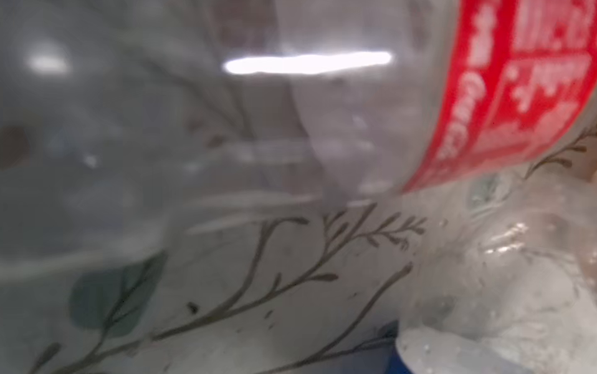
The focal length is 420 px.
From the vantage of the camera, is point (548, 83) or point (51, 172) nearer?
point (548, 83)

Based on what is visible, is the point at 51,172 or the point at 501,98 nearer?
the point at 501,98

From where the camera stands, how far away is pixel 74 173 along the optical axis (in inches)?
3.96

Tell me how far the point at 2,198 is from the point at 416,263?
0.304 feet

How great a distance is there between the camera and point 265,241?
10.9 cm

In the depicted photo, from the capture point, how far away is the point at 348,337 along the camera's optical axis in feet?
0.380

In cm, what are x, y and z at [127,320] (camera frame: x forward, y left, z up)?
(10.5, 3.8, -3.0)

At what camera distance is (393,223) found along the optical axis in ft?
0.374

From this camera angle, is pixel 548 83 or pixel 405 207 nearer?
pixel 548 83

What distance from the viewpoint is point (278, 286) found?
0.363ft

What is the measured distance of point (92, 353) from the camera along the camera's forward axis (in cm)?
10.5

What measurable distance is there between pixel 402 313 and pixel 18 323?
3.49 inches

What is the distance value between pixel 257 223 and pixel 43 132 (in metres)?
0.043

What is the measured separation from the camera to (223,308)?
10.9 cm

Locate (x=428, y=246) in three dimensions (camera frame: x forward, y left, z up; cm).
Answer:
(11.7, -3.8, -1.6)

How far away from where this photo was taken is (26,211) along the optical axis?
0.328 ft

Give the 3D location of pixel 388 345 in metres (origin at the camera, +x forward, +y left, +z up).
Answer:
(0.118, -0.027, -0.044)

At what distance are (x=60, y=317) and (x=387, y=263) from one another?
0.250ft

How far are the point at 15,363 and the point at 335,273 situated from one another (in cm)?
7.1

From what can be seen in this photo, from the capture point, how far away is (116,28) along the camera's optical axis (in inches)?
3.90

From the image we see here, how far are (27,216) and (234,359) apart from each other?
0.052 m
